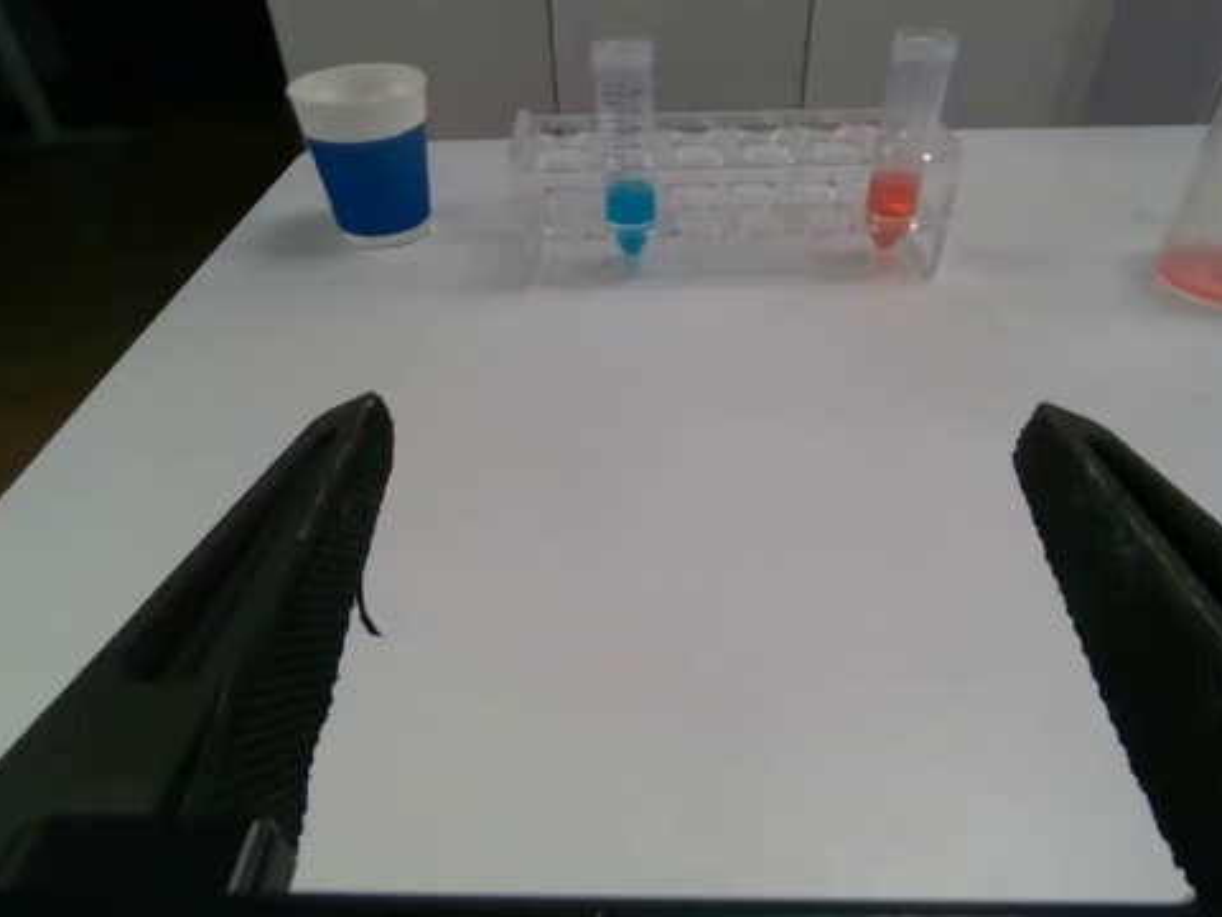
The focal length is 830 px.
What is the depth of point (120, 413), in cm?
38.6
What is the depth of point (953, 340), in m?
0.416
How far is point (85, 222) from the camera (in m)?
2.396
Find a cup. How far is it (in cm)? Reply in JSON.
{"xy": [383, 187], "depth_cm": 48.3}
